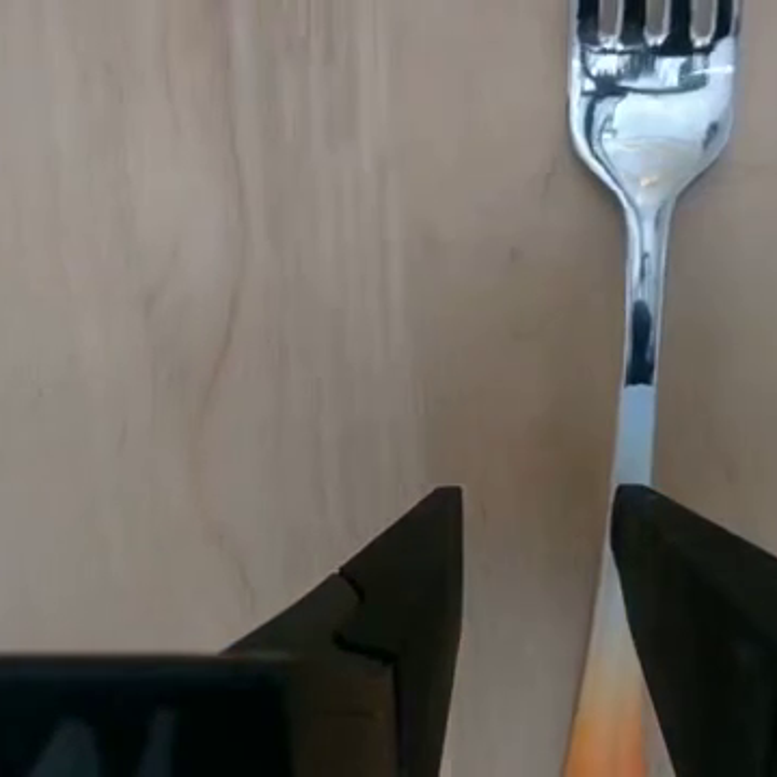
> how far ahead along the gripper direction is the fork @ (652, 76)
21 mm
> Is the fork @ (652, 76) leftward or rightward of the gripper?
right
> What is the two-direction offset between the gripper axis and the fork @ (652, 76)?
right: 17 mm and up: 64 mm
